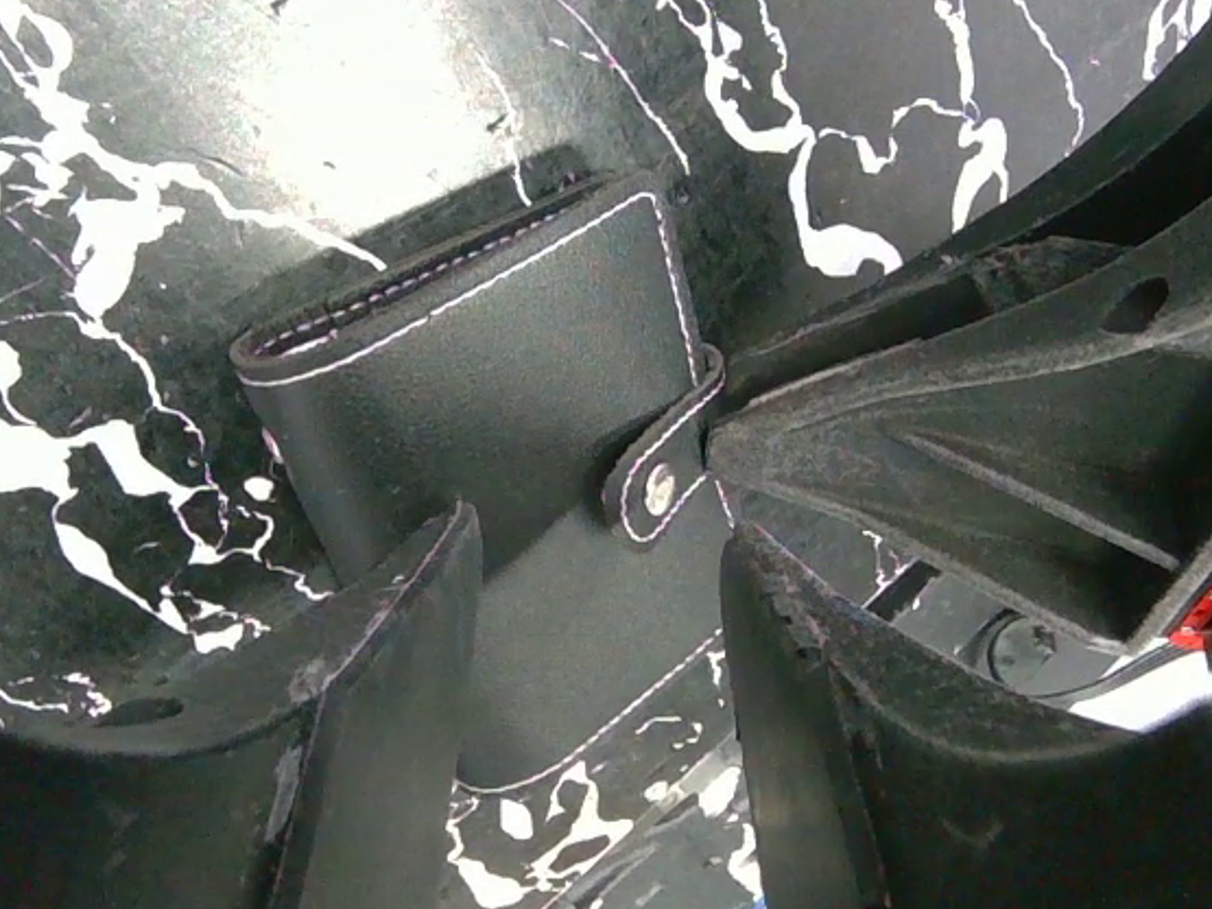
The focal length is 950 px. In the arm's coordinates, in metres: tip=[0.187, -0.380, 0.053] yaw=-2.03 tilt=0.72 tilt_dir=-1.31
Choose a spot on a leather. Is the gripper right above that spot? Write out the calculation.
Leather: pixel (498, 381)
Spot straight below the gripper: (540, 483)
Gap right in the image ≈ -0.008 m
Gap up in the image ≈ 0.020 m
Image right, in the arm's axes = (cos(yaw), sin(yaw)) = (cos(-2.03), sin(-2.03)) = (-0.443, -0.896)
Image up, in the arm's axes = (-sin(yaw), cos(yaw)) = (0.896, -0.443)
Move = gap right × image right + gap up × image up = -0.008 × (-0.443, -0.896) + 0.020 × (0.896, -0.443) = (0.021, -0.002) m
Goal = tip + move = (0.187, -0.380) + (0.021, -0.002) = (0.208, -0.382) m
Length of the move = √(0.021² + (-0.002)²) = 0.021 m
Lined up (within 0.02 m)? 0.021 ≥ 0.02, so no
